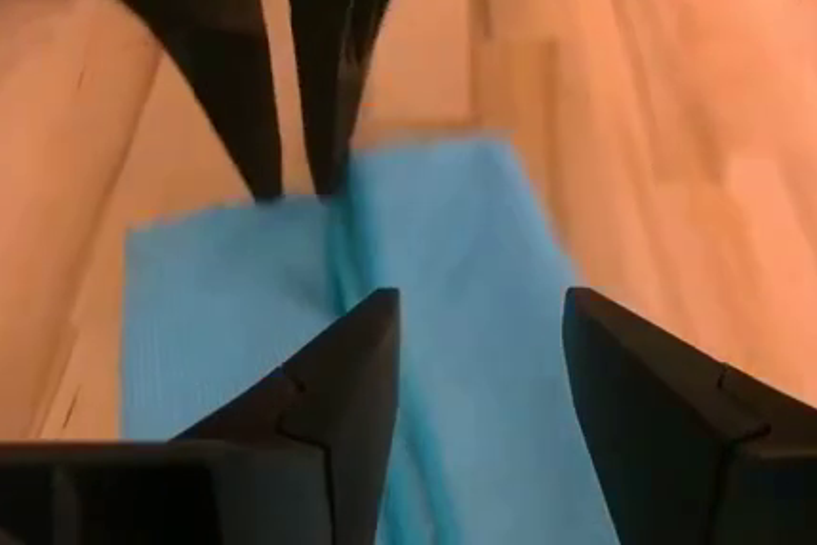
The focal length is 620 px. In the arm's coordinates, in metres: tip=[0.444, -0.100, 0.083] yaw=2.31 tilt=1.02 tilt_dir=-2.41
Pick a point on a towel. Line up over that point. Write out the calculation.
Towel: at (458, 269)
Going straight down, the gripper lands at: (466, 452)
Offset right in the picture ≈ -0.001 m
Offset up in the picture ≈ 0.059 m
Picture right, in the arm's axes = (cos(yaw), sin(yaw)) = (cos(2.31), sin(2.31)) = (-0.674, 0.739)
Picture up, in the arm's axes = (-sin(yaw), cos(yaw)) = (-0.739, -0.674)
Move = offset right × picture right + offset up × picture up = -0.001 × (-0.674, 0.739) + 0.059 × (-0.739, -0.674) = (-0.043, -0.041) m
New position = tip + move = (0.444, -0.100) + (-0.043, -0.041) = (0.401, -0.141) m
Distance to move = √((-0.043)² + (-0.041)²) = 0.059 m
Lined up to begin with (within 0.02 m)? 0.059 ≥ 0.02, so no
